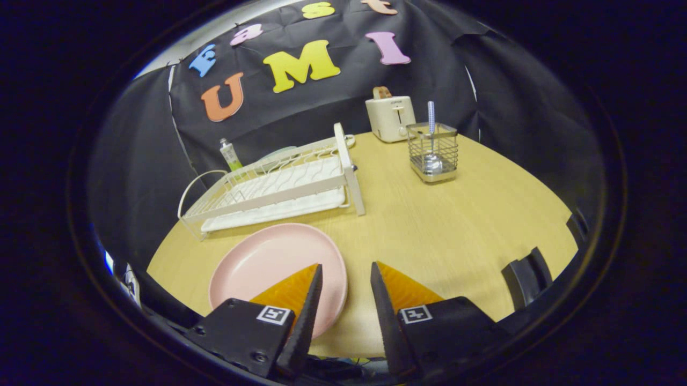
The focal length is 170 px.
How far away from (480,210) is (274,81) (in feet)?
3.141

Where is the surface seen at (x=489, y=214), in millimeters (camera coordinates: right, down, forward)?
(205, 28, 188)

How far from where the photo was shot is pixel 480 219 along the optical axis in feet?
0.607

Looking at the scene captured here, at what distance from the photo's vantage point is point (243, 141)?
75.8 cm

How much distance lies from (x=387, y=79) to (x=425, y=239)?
2.664ft

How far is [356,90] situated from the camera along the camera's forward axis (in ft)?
2.111

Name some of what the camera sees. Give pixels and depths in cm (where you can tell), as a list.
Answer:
- white dish rack (279, 185): 41.4 cm
- wire basket (432, 151)
- pink plate (268, 265): 19.9 cm
- wooden table (457, 230): 18.5 cm
- cream toaster (391, 118): 44.6 cm
- small tube (230, 154): 57.1 cm

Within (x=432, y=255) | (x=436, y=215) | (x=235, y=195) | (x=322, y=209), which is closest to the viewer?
(x=432, y=255)

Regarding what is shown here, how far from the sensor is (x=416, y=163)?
1.057 feet

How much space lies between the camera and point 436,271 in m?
0.143

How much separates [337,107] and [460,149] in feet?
1.870

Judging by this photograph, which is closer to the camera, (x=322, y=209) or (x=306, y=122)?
(x=322, y=209)

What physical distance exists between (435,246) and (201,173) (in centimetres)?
129.3

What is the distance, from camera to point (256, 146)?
0.783 meters

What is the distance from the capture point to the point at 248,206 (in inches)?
9.26

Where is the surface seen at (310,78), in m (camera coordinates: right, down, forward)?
(-0.177, -0.639, 0.603)

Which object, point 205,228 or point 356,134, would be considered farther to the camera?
point 356,134

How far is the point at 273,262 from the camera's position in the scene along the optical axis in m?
0.202
